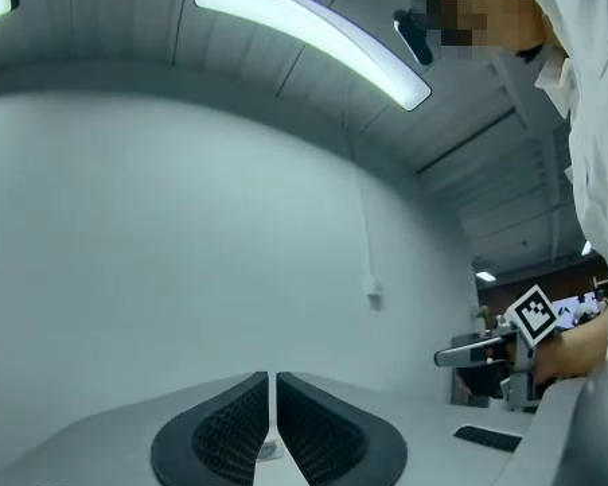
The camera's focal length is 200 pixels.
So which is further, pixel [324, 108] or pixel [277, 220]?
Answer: pixel [324, 108]
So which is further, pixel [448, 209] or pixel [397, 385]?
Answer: pixel [448, 209]
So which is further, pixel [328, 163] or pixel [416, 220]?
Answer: pixel [416, 220]
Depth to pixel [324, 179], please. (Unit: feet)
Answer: 3.8
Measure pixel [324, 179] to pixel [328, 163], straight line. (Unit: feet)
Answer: 0.5
